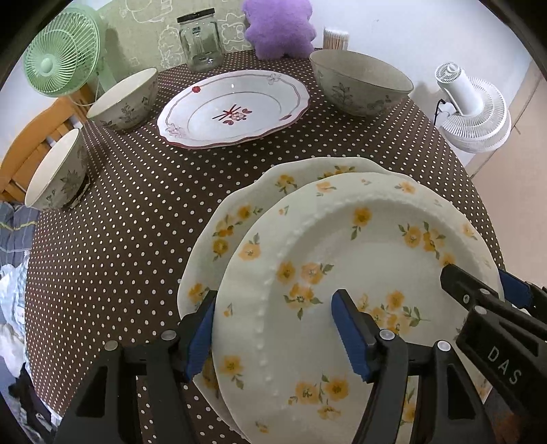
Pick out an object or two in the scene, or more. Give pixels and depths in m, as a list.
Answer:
- top plate [342, 246]: 0.127 m
- red-patterned plate [236, 109]: 0.221 m
- dotted bench [137, 205]: 0.180 m

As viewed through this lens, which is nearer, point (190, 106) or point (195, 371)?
point (195, 371)

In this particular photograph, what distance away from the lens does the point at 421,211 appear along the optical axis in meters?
0.120

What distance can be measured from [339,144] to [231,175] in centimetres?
11.7

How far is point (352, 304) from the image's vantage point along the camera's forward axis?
0.315 ft

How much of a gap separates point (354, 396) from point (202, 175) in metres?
0.215

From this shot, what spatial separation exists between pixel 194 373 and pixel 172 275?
10.4 cm

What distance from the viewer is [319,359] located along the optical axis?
10.1 cm

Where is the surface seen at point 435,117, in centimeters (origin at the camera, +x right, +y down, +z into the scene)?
(46.8, -34.9, 40.1)

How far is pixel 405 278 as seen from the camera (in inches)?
4.76

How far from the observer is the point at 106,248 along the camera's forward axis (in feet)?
0.534

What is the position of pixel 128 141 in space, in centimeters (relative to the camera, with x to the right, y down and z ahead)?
(-21.3, -13.9, 22.6)

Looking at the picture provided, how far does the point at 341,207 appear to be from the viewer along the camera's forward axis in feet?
0.399

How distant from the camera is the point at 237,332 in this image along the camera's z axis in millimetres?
92

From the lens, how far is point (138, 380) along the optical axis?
0.384 ft

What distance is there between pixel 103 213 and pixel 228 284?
0.194 metres

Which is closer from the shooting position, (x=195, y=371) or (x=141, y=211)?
(x=195, y=371)
